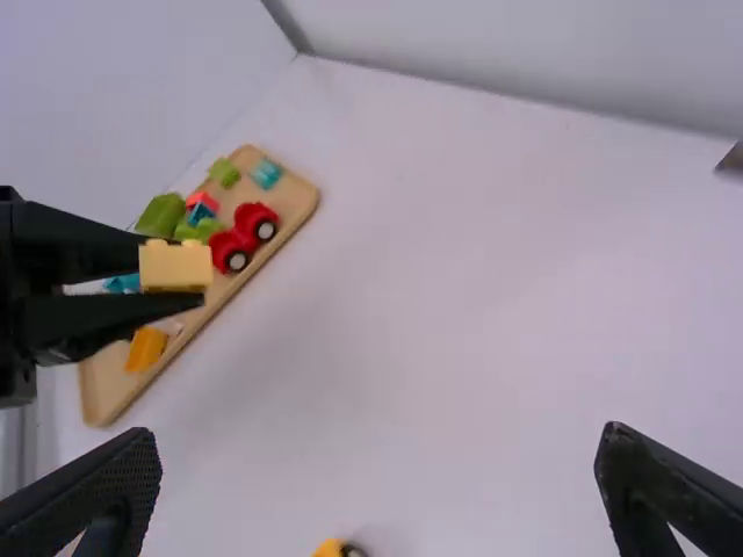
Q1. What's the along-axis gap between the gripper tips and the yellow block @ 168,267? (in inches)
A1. Only counting the approach direction, the yellow block @ 168,267 is forward of the fingertip plane by 4.9 inches.

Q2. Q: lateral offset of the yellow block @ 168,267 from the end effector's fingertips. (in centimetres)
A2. Seen from the wrist camera, the yellow block @ 168,267 is offset from the fingertips by 9.7 centimetres left.

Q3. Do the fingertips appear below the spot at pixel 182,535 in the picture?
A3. No.

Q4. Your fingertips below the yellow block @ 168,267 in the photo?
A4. Yes.

